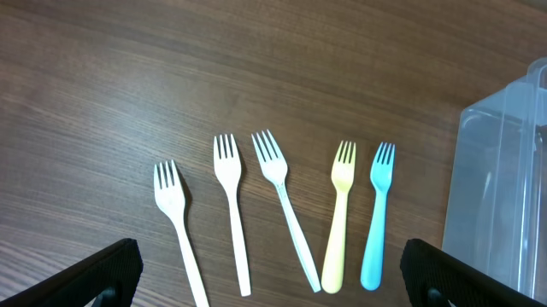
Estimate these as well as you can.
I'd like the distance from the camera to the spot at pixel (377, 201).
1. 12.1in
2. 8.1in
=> 1.
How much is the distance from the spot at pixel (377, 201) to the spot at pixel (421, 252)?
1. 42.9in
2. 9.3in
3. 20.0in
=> 2.
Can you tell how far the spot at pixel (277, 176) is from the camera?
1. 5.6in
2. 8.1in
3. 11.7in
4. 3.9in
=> 3.
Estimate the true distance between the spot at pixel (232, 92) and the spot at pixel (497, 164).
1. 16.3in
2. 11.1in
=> 2.
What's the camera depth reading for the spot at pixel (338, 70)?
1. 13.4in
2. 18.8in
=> 1.
